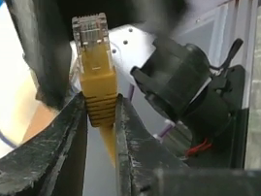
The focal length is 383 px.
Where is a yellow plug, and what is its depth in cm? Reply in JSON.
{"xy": [93, 59], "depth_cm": 14.1}
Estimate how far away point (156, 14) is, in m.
0.112
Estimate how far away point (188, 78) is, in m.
0.452
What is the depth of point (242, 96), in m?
0.534
